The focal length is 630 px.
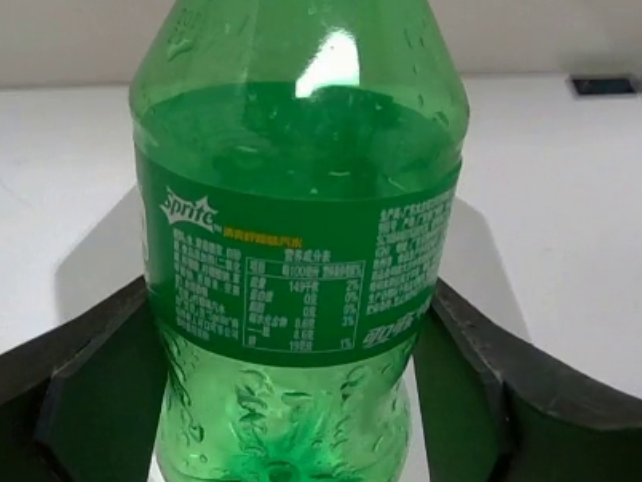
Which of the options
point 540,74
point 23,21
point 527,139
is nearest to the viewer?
point 23,21

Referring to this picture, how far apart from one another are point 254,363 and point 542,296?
23.29 inches

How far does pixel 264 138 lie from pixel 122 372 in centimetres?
3.8

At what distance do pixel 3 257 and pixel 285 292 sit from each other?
0.506 m

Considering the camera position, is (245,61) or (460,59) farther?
(460,59)

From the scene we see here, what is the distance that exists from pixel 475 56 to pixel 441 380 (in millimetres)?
710

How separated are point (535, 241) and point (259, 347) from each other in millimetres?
618

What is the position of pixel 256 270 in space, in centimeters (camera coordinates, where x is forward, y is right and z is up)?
(9.7, -1.0, -0.5)

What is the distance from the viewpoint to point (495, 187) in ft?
2.268

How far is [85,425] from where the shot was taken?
7.0cm

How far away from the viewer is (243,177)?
9.1 cm

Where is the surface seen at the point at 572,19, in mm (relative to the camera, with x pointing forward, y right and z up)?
(700, 285, 251)

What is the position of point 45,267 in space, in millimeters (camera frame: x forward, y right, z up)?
(536, -237, -22)

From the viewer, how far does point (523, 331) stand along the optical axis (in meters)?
0.627

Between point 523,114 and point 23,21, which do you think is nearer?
point 23,21

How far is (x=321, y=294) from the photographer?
100mm

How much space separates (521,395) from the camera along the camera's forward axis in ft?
0.251

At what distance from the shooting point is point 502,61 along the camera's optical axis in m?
0.751

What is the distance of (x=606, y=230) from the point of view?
705mm

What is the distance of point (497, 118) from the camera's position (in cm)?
73.3

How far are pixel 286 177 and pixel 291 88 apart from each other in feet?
0.042

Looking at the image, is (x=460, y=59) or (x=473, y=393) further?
(x=460, y=59)

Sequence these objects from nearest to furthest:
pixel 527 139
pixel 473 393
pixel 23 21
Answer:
pixel 473 393 < pixel 23 21 < pixel 527 139
